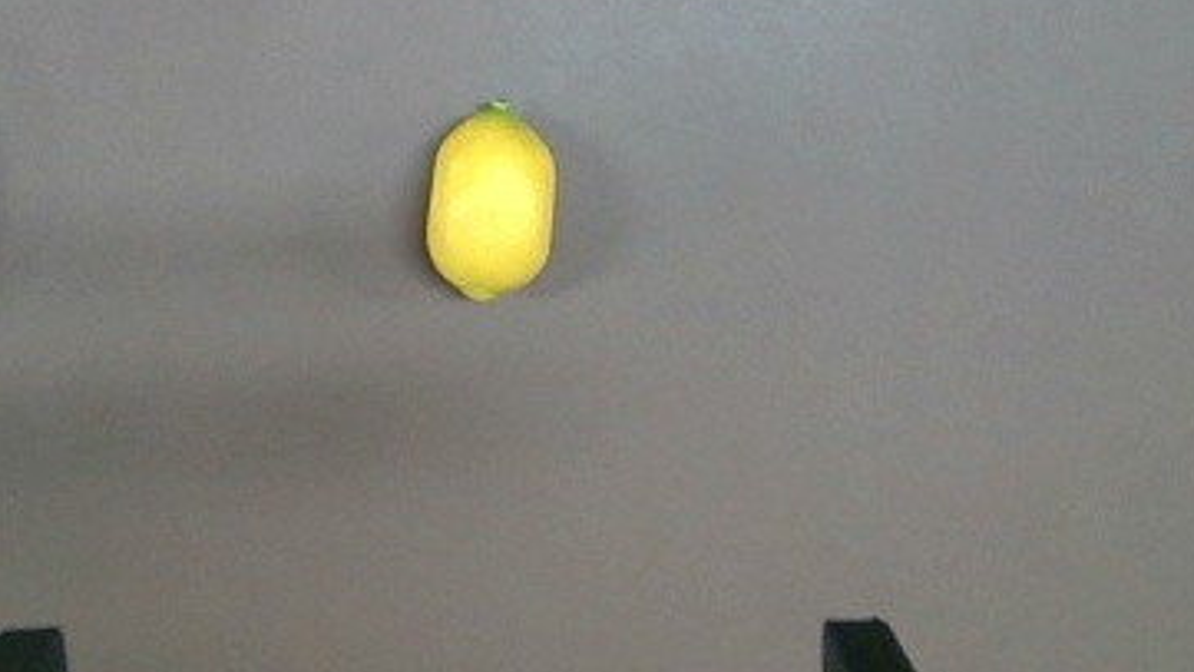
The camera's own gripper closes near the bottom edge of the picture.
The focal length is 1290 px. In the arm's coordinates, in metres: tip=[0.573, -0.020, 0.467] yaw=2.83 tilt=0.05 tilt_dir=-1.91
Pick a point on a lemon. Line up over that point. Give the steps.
Lemon: at (494, 177)
Where the gripper would land: (500, 242)
Error right in the image ≈ -0.002 m
Error up in the image ≈ 0.029 m
Image right, in the arm's axes = (cos(yaw), sin(yaw)) = (cos(2.83), sin(2.83)) = (-0.952, 0.307)
Image up, in the arm's axes = (-sin(yaw), cos(yaw)) = (-0.307, -0.952)
Move = error right × image right + error up × image up = -0.002 × (-0.952, 0.307) + 0.029 × (-0.307, -0.952) = (-0.007, -0.028) m
Goal = tip + move = (0.573, -0.020) + (-0.007, -0.028) = (0.566, -0.048) m
Distance to move = √((-0.007)² + (-0.028)²) = 0.029 m
Lined up before the move (within 0.02 m)? 0.029 ≥ 0.02, so no
